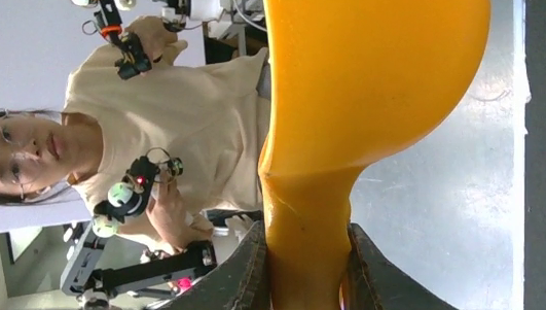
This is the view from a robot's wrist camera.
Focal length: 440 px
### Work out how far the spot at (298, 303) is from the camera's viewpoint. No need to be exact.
It's 0.12m away.

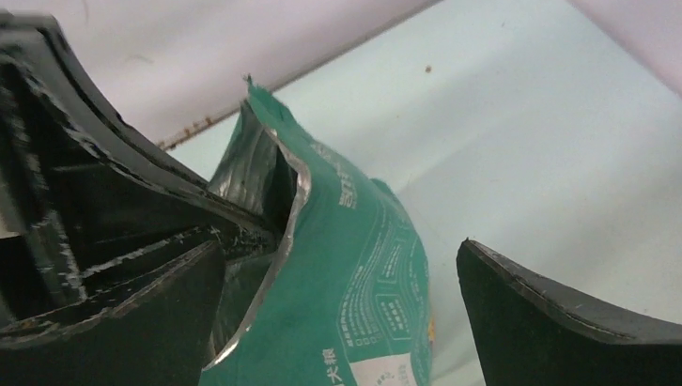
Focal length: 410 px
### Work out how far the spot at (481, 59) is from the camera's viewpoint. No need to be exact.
It's 0.62m away.

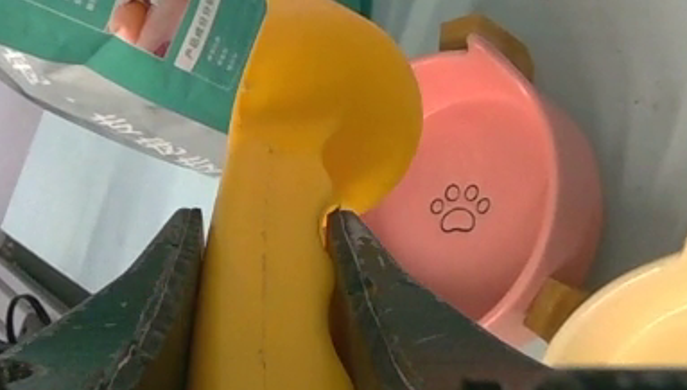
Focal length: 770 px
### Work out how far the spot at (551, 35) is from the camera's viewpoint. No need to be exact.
It's 0.36m away.

